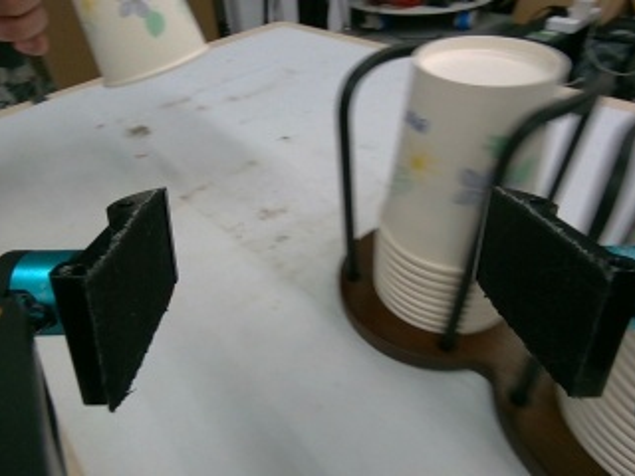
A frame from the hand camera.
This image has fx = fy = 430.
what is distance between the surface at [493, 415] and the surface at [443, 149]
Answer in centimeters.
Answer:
12.2
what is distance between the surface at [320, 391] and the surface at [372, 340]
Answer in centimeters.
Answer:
3.8
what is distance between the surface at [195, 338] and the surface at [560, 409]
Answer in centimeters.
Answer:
17.9
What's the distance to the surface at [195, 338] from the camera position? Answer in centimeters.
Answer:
23.7
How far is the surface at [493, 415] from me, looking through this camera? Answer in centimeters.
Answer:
19.9
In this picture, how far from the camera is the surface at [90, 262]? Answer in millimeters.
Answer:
70
